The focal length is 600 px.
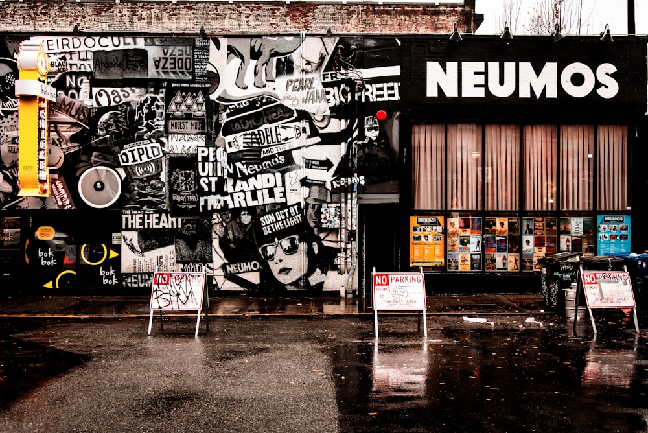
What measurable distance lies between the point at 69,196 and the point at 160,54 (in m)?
4.84

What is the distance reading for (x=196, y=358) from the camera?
31.5ft

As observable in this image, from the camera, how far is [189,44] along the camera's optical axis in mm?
17266

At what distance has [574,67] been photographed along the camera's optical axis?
1747 centimetres

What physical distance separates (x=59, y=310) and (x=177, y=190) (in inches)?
180

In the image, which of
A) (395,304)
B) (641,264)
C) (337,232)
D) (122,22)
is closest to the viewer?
(395,304)

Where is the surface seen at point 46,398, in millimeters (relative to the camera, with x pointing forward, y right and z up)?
(7426, -3422, -2240)

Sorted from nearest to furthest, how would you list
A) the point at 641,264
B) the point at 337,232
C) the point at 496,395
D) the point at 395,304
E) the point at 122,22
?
the point at 496,395 < the point at 395,304 < the point at 641,264 < the point at 337,232 < the point at 122,22

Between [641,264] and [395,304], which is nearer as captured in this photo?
[395,304]

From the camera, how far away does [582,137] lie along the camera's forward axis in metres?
17.7

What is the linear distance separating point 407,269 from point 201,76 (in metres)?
8.15

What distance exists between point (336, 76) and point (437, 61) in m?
2.96

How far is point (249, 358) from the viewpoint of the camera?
9.62m

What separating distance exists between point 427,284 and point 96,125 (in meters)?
10.6

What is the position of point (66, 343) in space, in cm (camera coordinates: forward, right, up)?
(1084, -464, -228)

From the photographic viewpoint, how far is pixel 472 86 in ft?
57.1

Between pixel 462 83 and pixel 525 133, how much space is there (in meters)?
2.39

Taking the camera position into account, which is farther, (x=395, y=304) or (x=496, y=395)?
(x=395, y=304)

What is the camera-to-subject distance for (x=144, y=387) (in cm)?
788

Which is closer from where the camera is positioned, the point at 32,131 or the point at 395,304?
the point at 395,304

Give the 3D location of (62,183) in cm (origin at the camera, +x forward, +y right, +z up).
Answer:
(1730, -751, 96)

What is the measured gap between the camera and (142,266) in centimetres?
1730

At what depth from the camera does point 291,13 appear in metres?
28.8
